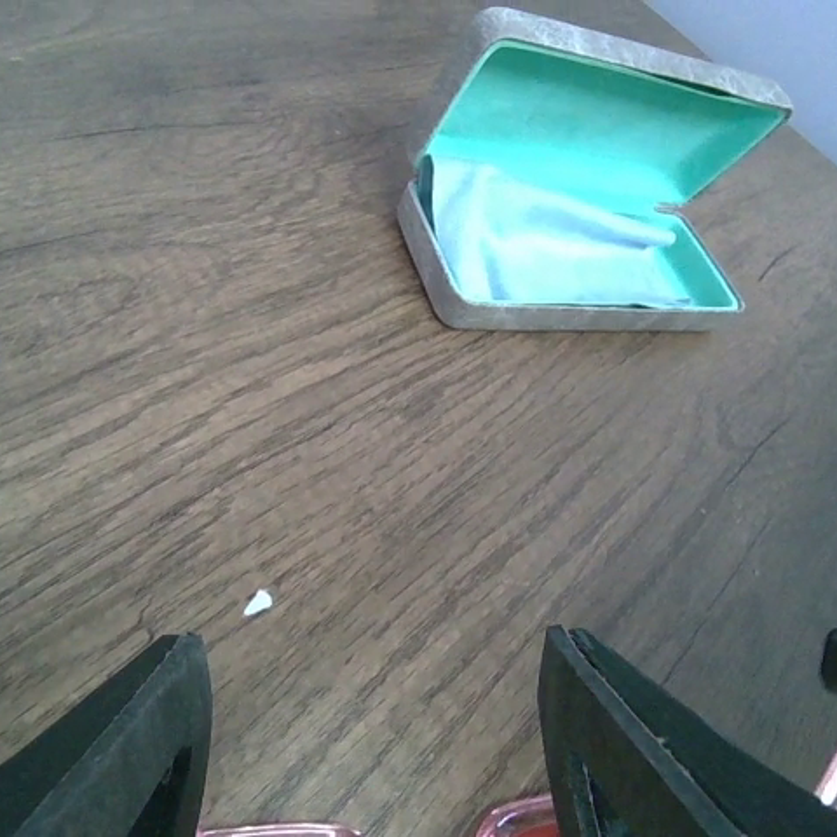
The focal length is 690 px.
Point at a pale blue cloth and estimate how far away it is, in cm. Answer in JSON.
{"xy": [517, 243], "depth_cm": 28.5}
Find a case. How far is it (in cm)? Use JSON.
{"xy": [611, 126], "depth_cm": 28.2}
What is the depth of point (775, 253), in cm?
39.7
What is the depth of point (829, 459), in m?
0.304
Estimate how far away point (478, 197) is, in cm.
27.2
